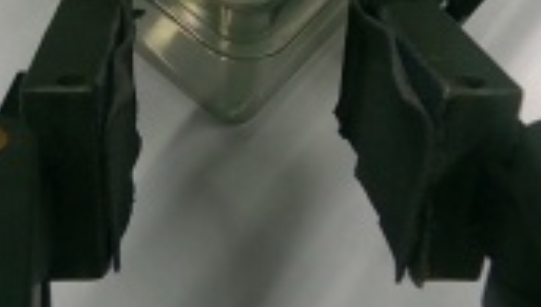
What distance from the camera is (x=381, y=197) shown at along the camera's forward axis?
0.299ft

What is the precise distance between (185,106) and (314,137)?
24 millimetres

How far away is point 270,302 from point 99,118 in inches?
2.04

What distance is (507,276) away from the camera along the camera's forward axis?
7.4 cm

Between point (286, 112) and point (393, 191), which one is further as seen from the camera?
point (286, 112)

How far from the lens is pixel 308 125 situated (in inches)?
4.86

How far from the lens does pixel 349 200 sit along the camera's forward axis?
0.120 metres

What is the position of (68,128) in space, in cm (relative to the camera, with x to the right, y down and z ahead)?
(-2.1, -0.3, 7.1)

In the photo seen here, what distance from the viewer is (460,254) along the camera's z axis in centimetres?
8.3

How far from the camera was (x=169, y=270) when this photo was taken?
11.3 cm

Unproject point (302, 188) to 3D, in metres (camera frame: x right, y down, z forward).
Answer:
(0.005, 0.006, 0.119)

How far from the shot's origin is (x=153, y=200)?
4.58 inches

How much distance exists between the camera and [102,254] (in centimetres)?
7.8

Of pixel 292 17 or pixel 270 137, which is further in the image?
pixel 270 137

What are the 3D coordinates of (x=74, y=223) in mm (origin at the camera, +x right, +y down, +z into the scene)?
(-22, 8, 76)

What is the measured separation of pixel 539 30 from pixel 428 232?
2.79 inches

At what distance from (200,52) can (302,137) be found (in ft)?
0.107

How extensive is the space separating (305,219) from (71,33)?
5.4 centimetres

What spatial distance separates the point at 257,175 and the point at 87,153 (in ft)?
0.165

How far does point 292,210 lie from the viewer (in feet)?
0.387

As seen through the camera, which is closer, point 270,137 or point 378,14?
point 378,14
